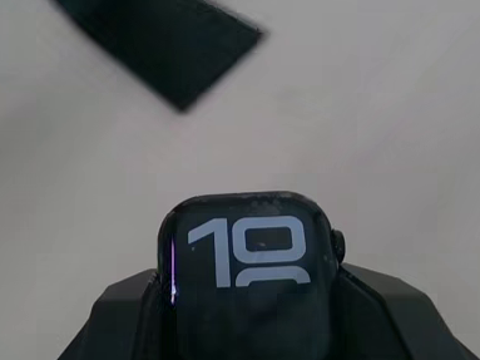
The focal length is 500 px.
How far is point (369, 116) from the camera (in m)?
0.197
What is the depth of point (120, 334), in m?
0.073
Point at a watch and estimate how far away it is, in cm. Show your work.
Pixel: (252, 295)
Edges: (163, 295), (331, 295)
Size in pixels = 331 − 163 = 168 px
Real size ≈ 3.1 cm
Distance = focal length × real size ÷ size in pixels = 500 × 3.1 ÷ 168 = 9.2 cm
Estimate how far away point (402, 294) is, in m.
0.079
